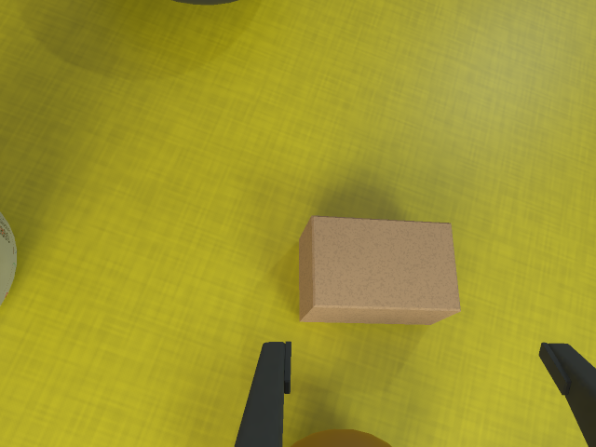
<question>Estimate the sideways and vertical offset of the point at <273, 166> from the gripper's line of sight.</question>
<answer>left 0.05 metres, then up 0.00 metres</answer>
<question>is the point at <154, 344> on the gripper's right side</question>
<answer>nope</answer>
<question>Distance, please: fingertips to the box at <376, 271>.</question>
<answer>~0.08 metres</answer>
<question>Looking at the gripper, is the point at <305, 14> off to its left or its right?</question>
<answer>left</answer>
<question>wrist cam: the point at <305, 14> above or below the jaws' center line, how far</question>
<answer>up 0.07 metres</answer>
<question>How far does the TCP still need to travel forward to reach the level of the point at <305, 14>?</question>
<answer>~0.21 metres</answer>
